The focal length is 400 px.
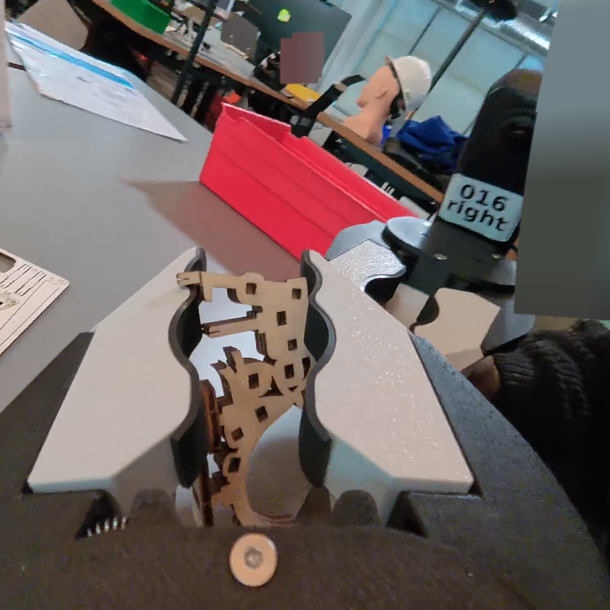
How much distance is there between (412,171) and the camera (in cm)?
170.0

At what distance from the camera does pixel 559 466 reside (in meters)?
0.294

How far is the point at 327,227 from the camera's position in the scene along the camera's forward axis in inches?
18.21

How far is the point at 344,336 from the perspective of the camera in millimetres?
95

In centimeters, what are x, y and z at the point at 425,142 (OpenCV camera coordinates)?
(46.9, -67.1, 165.4)

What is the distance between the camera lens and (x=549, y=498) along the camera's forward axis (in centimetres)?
6.7

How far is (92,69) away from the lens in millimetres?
640

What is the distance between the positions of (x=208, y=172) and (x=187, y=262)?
427mm

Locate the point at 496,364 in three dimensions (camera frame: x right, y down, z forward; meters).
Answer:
(0.128, 0.039, 0.294)

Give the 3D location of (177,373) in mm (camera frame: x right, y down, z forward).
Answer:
(-27, 14, 80)

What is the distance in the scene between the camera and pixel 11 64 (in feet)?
1.519

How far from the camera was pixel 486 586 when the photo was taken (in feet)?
0.173

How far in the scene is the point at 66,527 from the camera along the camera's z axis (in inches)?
2.14
